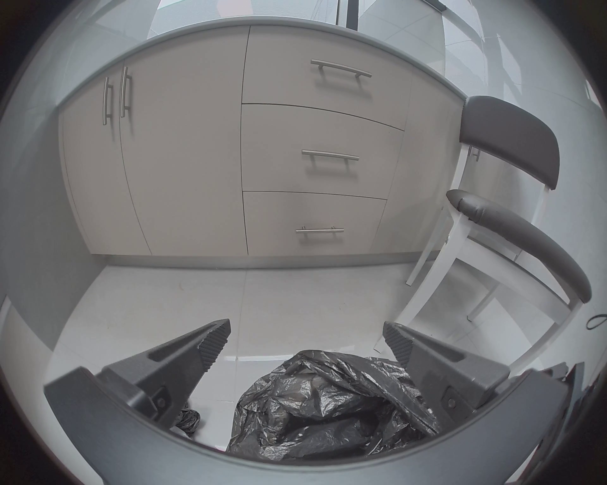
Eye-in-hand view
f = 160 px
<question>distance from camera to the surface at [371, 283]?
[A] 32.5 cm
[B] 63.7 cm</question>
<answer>B</answer>
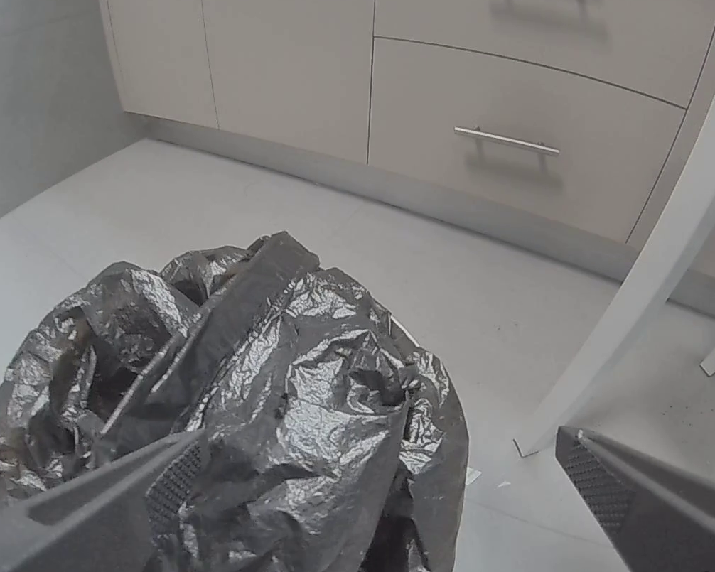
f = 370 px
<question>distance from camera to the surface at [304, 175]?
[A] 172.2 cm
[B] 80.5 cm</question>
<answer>B</answer>
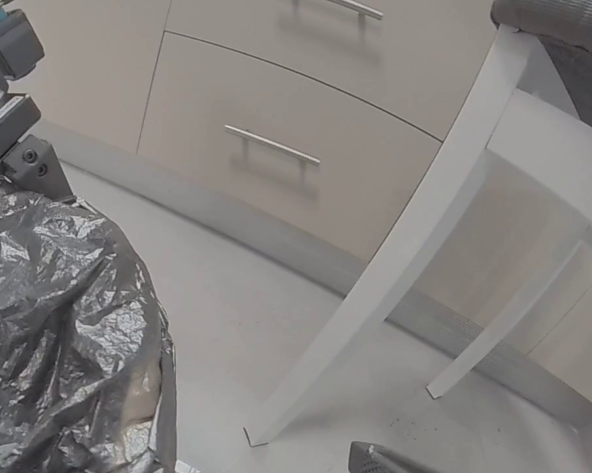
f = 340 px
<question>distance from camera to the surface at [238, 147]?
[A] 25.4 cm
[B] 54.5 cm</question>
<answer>B</answer>
